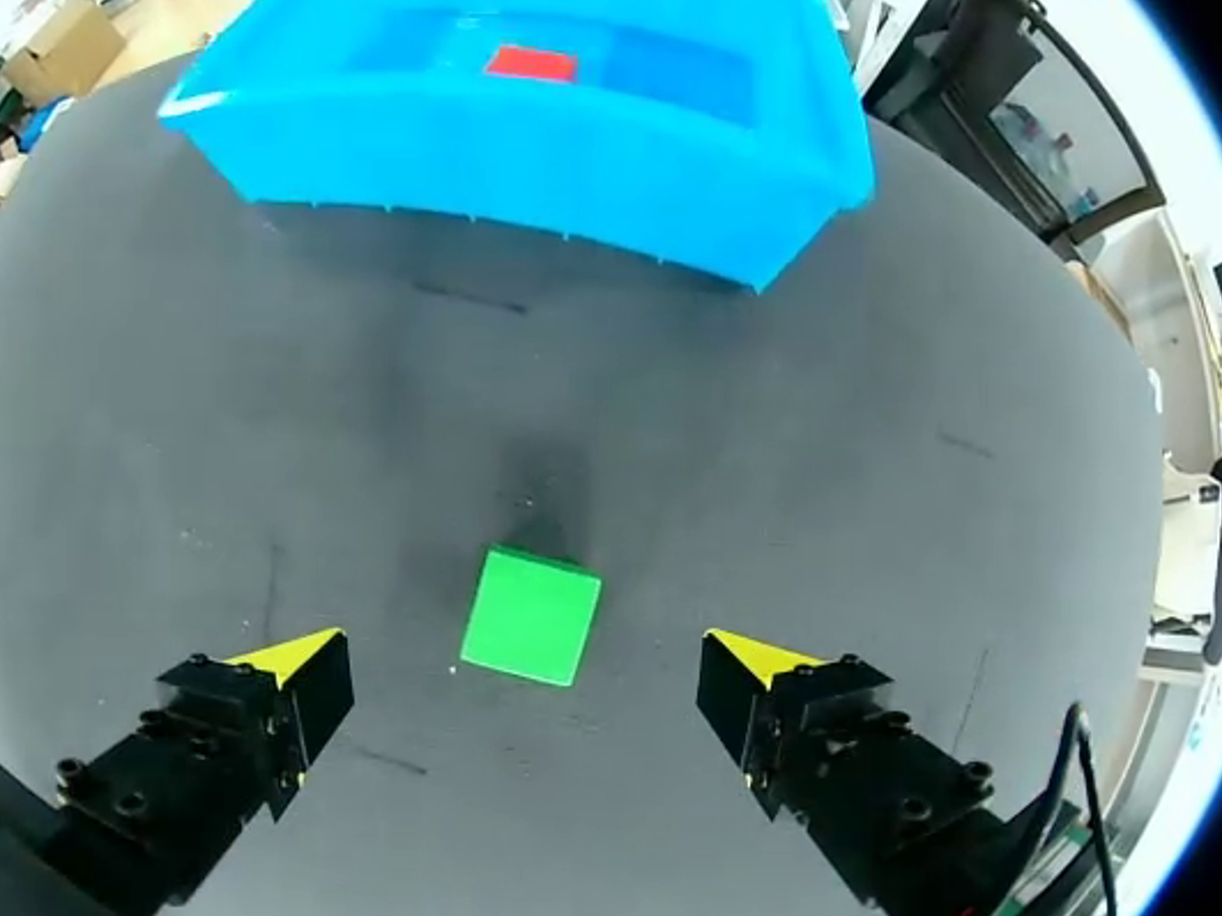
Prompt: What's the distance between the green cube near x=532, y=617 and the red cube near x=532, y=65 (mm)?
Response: Roughly 181 millimetres.

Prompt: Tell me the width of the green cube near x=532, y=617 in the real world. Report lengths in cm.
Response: Maybe 3 centimetres.

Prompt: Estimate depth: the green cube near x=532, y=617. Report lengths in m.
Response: Somewhere near 0.11 metres.

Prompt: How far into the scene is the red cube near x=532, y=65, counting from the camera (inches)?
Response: Approximately 5 inches.

